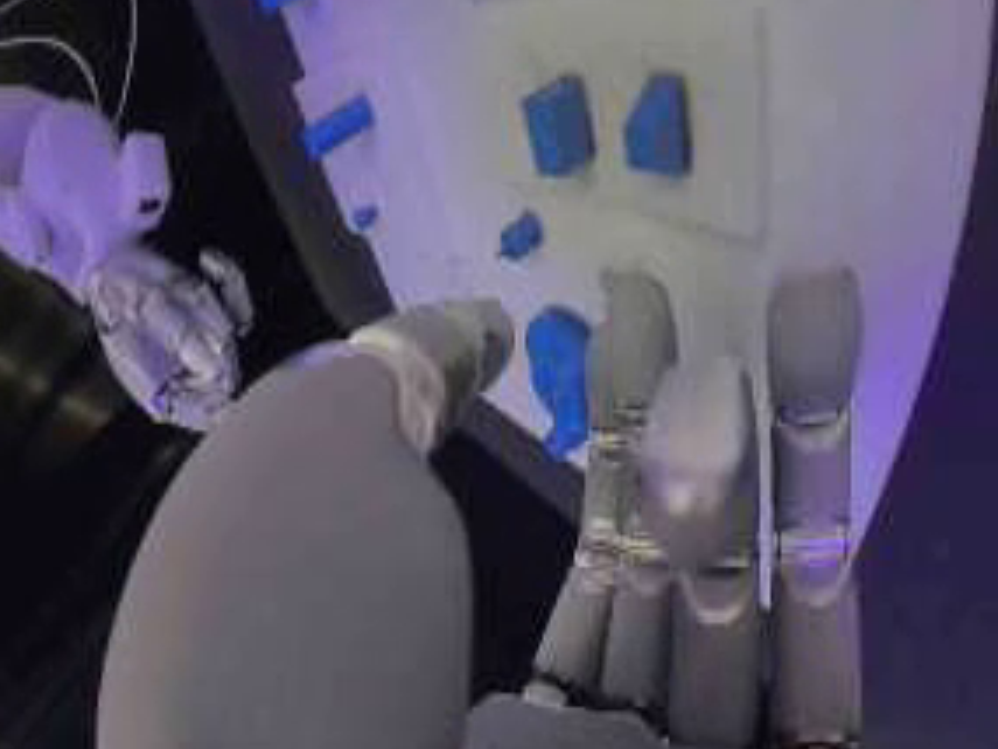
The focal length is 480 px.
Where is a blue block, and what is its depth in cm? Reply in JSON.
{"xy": [656, 131], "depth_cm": 11.0}
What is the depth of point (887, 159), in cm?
8.4
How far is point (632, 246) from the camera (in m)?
0.169
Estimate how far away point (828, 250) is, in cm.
10.9
